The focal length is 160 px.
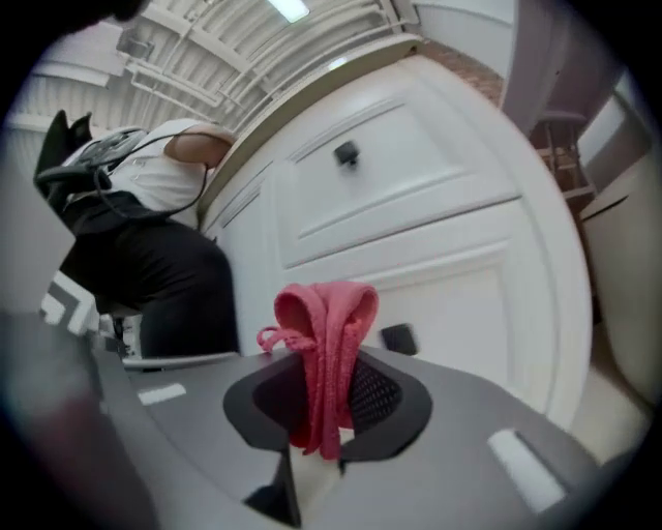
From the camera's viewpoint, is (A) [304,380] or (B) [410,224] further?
(B) [410,224]

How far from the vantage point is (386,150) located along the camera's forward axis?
156mm

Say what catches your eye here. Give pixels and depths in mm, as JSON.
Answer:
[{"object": "cloth", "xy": [326, 342], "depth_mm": 78}]

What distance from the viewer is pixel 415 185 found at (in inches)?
5.31

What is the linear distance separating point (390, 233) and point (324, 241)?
0.076m

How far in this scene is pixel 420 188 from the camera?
13.1 cm

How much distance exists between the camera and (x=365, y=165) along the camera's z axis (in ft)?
0.551

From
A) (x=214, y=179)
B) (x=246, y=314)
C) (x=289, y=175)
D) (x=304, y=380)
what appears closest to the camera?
(x=304, y=380)

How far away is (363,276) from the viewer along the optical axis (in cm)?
15.4

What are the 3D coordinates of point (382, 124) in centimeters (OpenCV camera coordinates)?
(6.6, -18.2, 15.9)

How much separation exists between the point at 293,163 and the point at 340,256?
0.187 meters

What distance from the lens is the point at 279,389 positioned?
59 millimetres

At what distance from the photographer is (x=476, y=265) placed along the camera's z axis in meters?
0.104

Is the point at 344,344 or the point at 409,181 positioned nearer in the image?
the point at 344,344

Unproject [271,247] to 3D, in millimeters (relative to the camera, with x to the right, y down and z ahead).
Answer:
(-95, -26, 235)

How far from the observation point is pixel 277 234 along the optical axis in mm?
230

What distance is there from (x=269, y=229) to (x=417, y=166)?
0.225 meters

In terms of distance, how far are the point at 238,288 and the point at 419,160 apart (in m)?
0.366
